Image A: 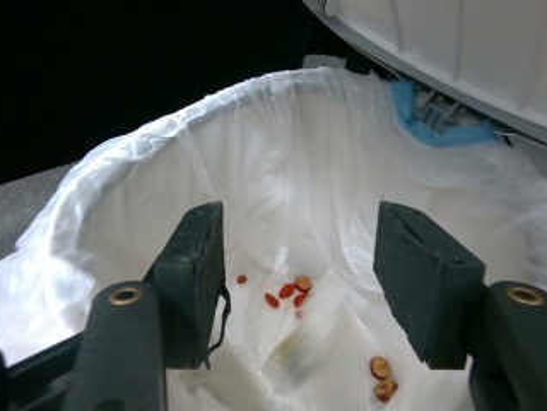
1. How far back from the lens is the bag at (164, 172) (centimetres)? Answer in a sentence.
The bag at (164, 172) appears at a camera distance of 20.2 centimeters.
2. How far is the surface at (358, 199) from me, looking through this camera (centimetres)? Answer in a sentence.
The estimated depth of the surface at (358, 199) from the camera is 26.3 centimeters.
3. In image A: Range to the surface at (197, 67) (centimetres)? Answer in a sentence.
In camera coordinates, the surface at (197, 67) has a depth of 108.5 centimeters.
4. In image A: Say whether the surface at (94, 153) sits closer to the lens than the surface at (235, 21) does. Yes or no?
yes
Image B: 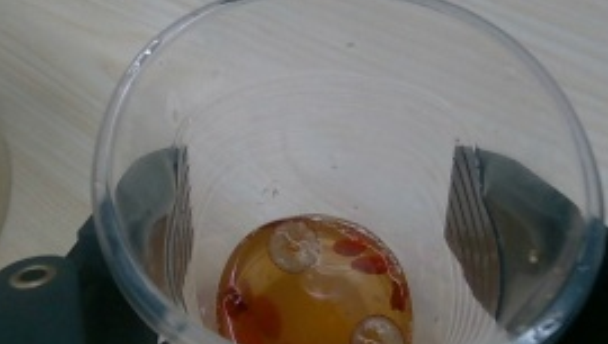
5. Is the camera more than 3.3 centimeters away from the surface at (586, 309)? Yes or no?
yes
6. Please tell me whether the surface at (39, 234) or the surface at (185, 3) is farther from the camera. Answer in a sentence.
Comparing the surface at (39, 234) with the surface at (185, 3), the object at greater depth is the surface at (185, 3).
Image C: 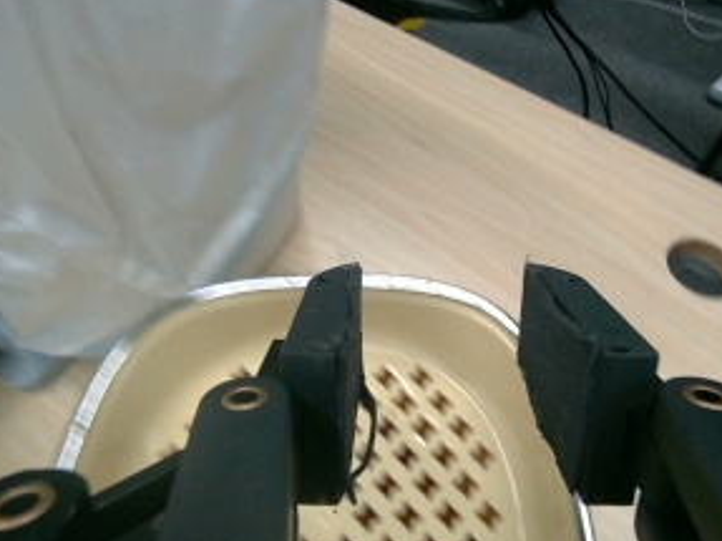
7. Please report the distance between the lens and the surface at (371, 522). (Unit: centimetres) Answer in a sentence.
The range from the camera to the surface at (371, 522) is 25.6 centimeters.
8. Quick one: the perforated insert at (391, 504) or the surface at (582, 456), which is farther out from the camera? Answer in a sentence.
Seen from the camera, of the surface at (582, 456) and the perforated insert at (391, 504) the further one is the perforated insert at (391, 504).
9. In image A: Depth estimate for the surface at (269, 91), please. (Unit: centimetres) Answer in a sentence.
From where the picture was taken, the surface at (269, 91) is about 22.0 centimeters away.
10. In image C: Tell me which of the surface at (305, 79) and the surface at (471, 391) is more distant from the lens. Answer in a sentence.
Of the surface at (305, 79) and the surface at (471, 391), the more remote from the camera is the surface at (471, 391).
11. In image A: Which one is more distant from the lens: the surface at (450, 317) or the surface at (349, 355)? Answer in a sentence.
Comparing the surface at (450, 317) with the surface at (349, 355), the object at greater depth is the surface at (349, 355).
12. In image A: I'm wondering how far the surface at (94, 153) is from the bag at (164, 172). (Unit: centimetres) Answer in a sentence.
The distance separating the bag at (164, 172) and the surface at (94, 153) is roughly 3.9 centimeters.
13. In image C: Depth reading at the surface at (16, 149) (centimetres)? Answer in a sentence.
The surface at (16, 149) appears at a camera distance of 17.2 centimeters.
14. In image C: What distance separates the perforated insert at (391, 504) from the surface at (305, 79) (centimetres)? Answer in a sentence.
The perforated insert at (391, 504) and the surface at (305, 79) are 19.7 centimeters apart.
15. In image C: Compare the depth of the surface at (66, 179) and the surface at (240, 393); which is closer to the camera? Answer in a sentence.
Looking at the surface at (66, 179) and the surface at (240, 393), what sits nearer the lens is the surface at (240, 393).
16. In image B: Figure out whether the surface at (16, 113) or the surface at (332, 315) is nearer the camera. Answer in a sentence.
Of the surface at (16, 113) and the surface at (332, 315), the one nearer the lens is the surface at (332, 315).
